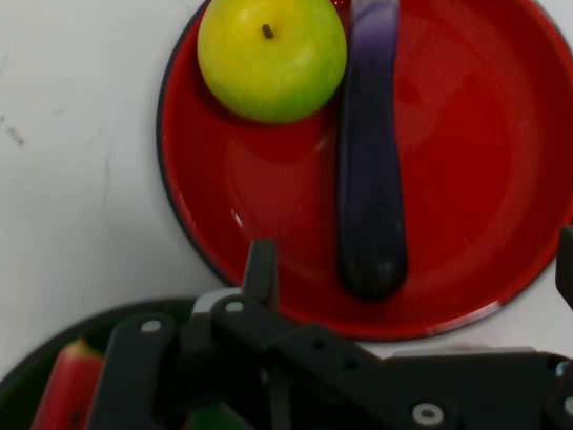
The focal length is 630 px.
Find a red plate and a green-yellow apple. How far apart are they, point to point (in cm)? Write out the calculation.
Red plate: pixel (478, 136), depth ≈ 37.2 cm
Green-yellow apple: pixel (270, 46), depth ≈ 31.9 cm
Gap in the image plane ≈ 12.5 cm
Depth gap = 37.2 - 31.9 = 5.3 cm
Distance = √(gap in the image plane² + depth gap²) = √(12.5² + 5.3²) = 13.6 cm
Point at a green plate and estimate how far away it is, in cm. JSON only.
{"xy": [101, 324], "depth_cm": 30.8}
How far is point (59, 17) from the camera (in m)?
0.397
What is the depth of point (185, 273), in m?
0.354
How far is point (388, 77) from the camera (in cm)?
34.0
